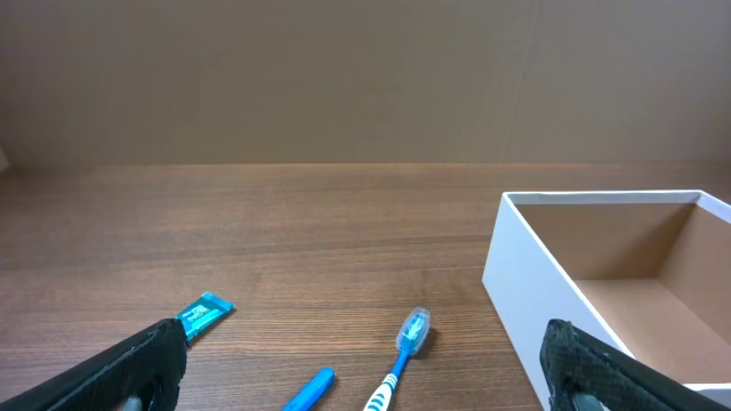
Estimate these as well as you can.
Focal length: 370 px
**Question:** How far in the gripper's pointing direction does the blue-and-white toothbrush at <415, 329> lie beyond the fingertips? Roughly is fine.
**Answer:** That'd be 6 in.

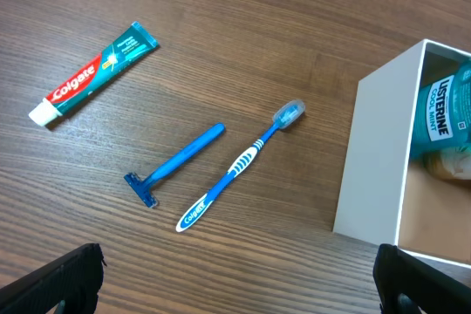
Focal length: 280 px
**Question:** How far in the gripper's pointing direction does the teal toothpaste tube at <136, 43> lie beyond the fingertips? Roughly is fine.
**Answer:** That'd be 10 in.

